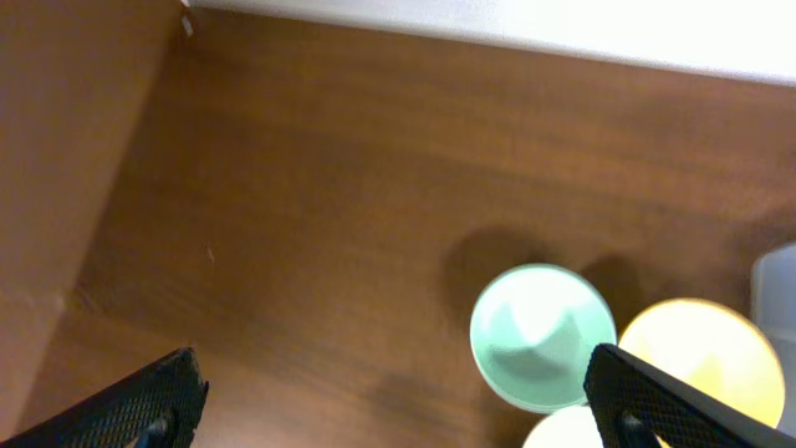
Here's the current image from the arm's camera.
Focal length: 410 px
If one sentence says the teal bowl at <542, 321> is not left of centre and another says the teal bowl at <542, 321> is not right of centre, which sentence is wrong, the second or the first?
the second
Turned upside down by a half turn, would the image show the yellow bowl at <689, 335> in its left half?
yes
If the camera panned left, would the teal bowl at <542, 321>'s distance from the centre of the view grow?
yes
